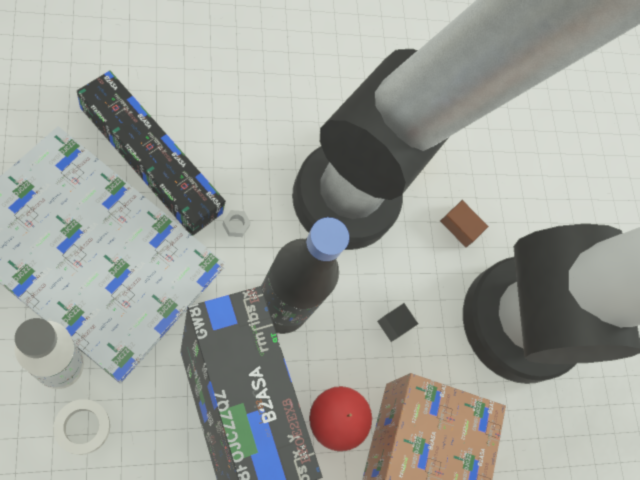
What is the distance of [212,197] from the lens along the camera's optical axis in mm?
734

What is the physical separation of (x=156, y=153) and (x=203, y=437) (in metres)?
0.294

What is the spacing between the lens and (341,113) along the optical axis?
0.600 m

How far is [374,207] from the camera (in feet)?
2.452

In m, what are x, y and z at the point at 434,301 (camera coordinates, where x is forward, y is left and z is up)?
(0.793, -0.129, -0.069)

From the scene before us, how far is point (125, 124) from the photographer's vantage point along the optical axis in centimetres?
73.9

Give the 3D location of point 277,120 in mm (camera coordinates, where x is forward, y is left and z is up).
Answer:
(825, 50, 140)

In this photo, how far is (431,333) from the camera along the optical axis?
780 millimetres

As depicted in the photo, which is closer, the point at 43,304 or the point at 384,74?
the point at 384,74

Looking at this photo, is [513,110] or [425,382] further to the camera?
[513,110]

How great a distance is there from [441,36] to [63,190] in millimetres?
427

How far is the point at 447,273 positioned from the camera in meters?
0.807

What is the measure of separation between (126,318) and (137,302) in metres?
0.019

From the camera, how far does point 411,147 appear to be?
0.591 m

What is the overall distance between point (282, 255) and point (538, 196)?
40.2cm

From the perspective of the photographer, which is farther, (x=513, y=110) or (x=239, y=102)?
(x=513, y=110)

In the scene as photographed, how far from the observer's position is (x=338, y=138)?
0.615 metres
